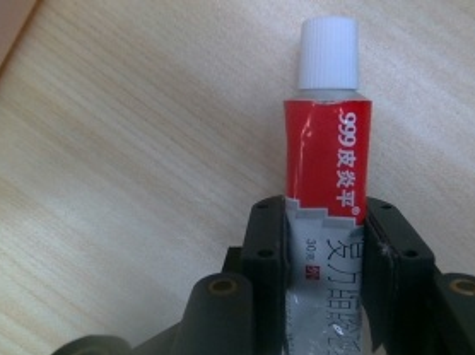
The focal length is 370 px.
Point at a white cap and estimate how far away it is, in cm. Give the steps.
Position in the image: (325, 53)
Edge pixels: (301, 53), (356, 53)
Size in the image = 356 - 301 = 55 px
Real size ~ 1.1 cm
Distance = focal length * real size / size in the image = 370 * 1.1 / 55 = 7.4 cm
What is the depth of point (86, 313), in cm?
11.8
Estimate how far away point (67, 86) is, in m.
0.103
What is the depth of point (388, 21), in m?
0.096
